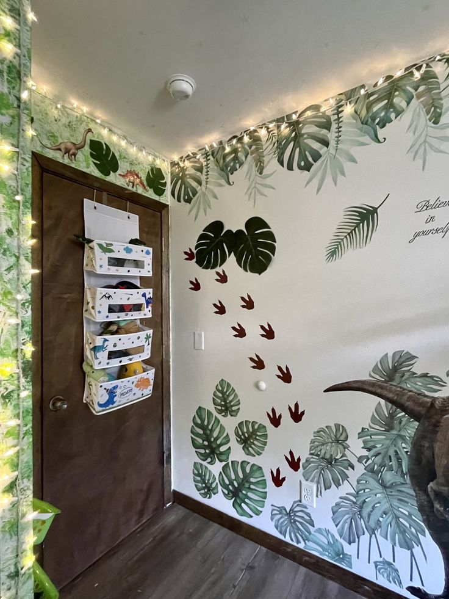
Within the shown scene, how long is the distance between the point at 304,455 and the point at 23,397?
1348 mm

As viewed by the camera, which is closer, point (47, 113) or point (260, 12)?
point (260, 12)

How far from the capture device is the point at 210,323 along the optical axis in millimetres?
1801

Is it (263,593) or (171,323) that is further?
(171,323)

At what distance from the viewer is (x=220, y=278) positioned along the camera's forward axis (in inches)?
69.0

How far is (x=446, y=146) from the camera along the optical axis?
3.76 ft

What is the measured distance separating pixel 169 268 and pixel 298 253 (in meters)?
0.94

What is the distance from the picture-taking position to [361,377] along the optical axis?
133cm

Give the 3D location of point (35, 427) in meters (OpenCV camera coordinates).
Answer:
(-0.88, 0.60, 1.28)

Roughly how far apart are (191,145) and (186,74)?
1.90ft

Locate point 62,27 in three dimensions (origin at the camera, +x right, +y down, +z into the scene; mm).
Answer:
(-609, -1024, 1036)

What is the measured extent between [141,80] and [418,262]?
4.92ft

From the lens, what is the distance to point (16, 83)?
73cm

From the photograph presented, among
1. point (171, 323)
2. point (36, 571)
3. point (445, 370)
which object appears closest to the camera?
point (36, 571)

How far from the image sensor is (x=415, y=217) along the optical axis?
121 centimetres

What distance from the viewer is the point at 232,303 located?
171cm

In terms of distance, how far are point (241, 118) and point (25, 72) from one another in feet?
3.63

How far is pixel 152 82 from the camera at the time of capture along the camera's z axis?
4.21ft

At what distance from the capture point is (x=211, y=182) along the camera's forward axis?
5.91 ft

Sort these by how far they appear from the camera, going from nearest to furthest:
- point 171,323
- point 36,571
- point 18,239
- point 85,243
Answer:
point 18,239
point 36,571
point 85,243
point 171,323

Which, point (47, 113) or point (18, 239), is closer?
point (18, 239)

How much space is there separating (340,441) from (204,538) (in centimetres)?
107

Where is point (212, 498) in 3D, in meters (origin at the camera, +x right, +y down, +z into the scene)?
(-0.08, 1.31, 1.82)
